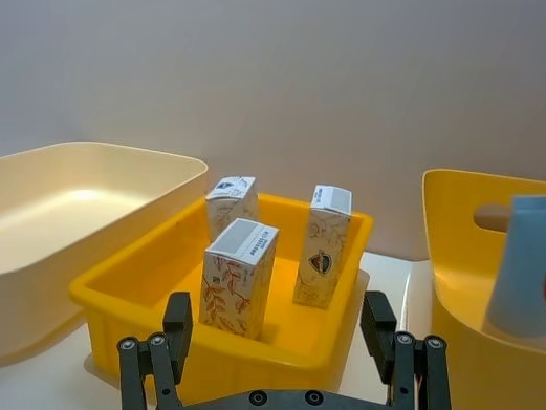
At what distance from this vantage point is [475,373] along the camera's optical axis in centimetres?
19.9

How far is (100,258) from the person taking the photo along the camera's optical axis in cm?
34.2

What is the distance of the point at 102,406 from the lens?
0.874 ft

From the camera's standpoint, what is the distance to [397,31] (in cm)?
42.4

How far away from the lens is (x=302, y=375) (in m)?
0.219

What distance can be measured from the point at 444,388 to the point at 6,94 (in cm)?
74.1

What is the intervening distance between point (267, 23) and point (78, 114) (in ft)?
1.058

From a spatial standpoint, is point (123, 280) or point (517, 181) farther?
point (517, 181)

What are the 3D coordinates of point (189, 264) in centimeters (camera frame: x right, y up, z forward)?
(-8.7, -6.2, 42.0)

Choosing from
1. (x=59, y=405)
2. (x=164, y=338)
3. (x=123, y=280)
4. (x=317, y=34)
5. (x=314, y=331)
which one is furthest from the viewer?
(x=317, y=34)

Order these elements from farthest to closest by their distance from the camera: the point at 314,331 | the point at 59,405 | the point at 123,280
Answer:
1. the point at 314,331
2. the point at 123,280
3. the point at 59,405

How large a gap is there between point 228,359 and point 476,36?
372 mm

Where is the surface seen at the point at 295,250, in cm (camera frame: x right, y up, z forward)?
(2.4, -5.0, 45.6)

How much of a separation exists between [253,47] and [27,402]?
40.5cm

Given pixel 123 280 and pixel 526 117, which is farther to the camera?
pixel 526 117

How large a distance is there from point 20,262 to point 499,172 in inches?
20.33

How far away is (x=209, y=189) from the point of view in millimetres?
561

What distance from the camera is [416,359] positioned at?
0.144m

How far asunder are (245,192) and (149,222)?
10.8 cm

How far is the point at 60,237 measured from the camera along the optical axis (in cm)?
48.7

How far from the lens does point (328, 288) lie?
37.2 centimetres

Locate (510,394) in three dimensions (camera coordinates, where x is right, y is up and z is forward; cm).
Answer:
(11.1, -8.9, 19.3)

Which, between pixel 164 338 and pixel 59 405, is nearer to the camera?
pixel 164 338
